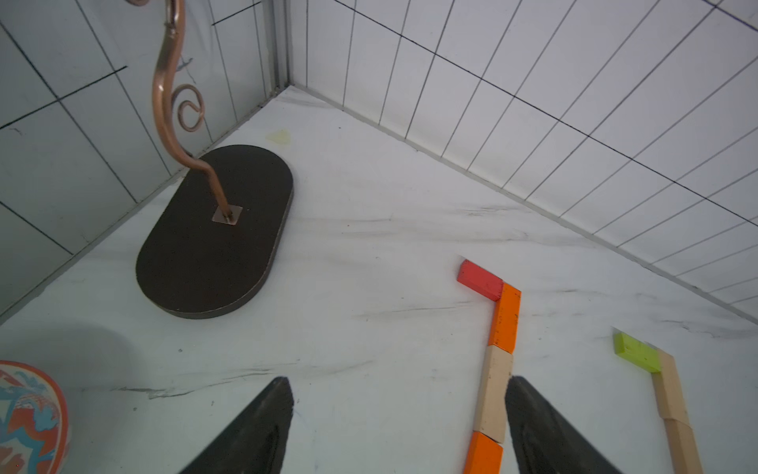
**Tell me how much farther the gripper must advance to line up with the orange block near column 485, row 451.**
0.086 m

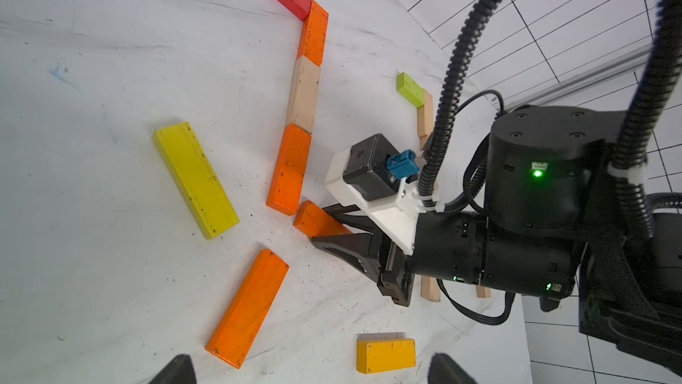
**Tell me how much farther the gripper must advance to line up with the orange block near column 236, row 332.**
0.095 m

